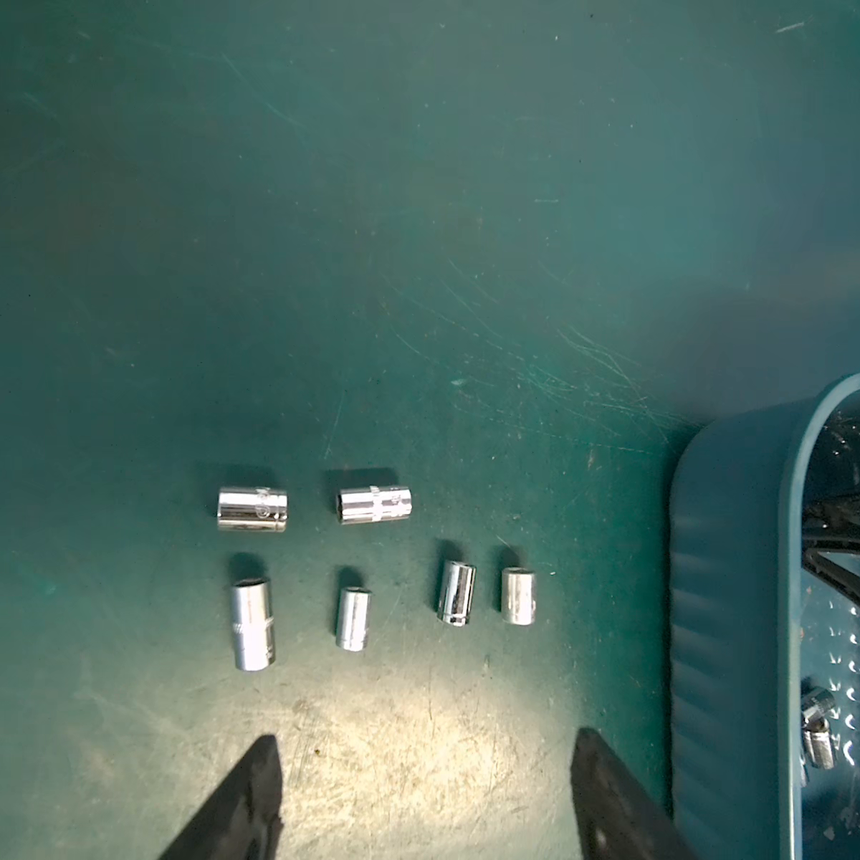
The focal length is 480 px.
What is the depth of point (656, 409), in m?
0.222
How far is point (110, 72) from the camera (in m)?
0.144
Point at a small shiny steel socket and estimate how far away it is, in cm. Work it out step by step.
Location: (251, 598)
Endpoints: (249, 579), (255, 670)
Span in the image = √((255 - 249)² + (670 - 579)²) = 91 px
Physical span ≈ 2.8 cm
Distance = focal length × physical span / span in the image = 480 × 2.8 / 91 = 14.8 cm
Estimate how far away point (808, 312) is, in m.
0.261
